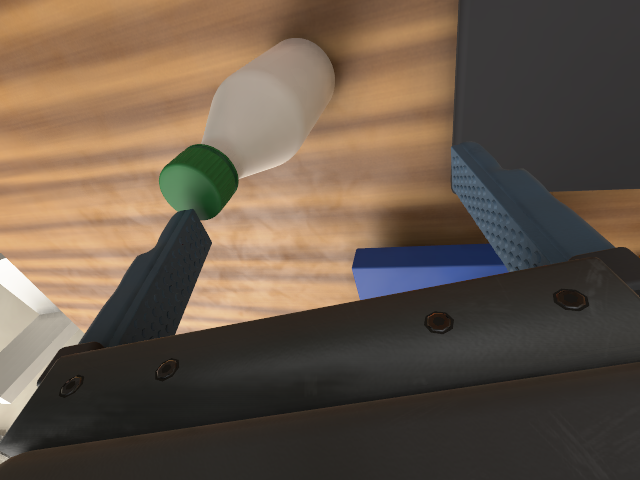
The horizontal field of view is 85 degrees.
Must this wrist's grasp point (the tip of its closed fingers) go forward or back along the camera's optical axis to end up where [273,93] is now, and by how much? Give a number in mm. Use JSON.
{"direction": "forward", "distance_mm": 40}

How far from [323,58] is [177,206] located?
0.17 m

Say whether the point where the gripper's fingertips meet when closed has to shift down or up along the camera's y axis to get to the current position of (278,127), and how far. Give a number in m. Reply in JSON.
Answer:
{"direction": "up", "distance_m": 0.044}

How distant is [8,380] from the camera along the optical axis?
1.39 metres

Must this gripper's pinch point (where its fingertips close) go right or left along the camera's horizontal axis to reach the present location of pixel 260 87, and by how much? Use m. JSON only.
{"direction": "left", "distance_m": 0.033}

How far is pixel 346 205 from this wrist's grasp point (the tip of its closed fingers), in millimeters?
208

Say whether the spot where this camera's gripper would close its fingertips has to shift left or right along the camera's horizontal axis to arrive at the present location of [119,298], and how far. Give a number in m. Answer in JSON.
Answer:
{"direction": "left", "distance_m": 0.064}

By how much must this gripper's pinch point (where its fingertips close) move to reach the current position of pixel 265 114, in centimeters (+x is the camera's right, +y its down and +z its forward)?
(-3.0, -4.9, 3.4)

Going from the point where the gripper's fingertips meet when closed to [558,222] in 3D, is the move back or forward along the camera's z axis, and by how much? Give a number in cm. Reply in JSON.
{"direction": "back", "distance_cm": 6.4}

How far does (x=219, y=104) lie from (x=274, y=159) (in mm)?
41

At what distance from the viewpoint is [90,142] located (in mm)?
384

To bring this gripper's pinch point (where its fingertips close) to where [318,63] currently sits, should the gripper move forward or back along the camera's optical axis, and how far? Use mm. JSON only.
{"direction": "forward", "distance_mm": 96}

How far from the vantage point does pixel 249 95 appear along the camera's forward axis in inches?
7.30

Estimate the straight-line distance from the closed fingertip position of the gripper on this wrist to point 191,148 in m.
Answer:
0.06

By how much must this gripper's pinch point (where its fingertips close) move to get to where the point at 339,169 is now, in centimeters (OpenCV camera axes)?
(1.8, -4.9, 18.1)

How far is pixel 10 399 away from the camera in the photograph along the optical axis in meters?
1.34

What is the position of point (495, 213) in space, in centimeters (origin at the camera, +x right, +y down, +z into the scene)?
(5.4, -0.8, 10.6)

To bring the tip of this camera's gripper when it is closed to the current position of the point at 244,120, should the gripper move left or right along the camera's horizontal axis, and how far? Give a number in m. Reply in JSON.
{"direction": "left", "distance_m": 0.039}

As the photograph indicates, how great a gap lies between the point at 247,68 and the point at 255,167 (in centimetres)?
6.2

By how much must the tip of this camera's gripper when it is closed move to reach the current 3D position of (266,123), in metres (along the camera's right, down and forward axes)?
(-0.029, -0.044, 0.033)
